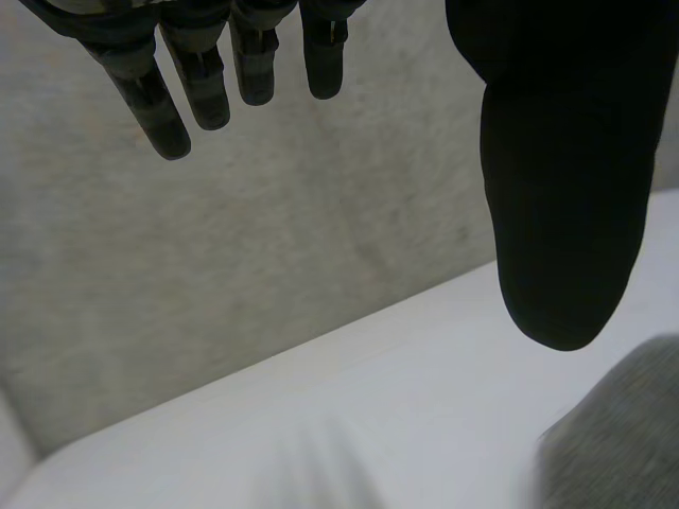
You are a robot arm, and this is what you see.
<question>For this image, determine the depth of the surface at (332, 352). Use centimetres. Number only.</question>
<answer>62.0</answer>
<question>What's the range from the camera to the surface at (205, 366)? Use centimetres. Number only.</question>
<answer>67.7</answer>
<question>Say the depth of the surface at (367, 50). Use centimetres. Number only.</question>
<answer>69.1</answer>
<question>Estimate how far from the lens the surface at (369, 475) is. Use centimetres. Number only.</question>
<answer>33.7</answer>
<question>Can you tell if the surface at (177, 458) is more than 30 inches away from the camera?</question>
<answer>No</answer>
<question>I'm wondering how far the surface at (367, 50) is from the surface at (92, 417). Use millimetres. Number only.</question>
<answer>737</answer>
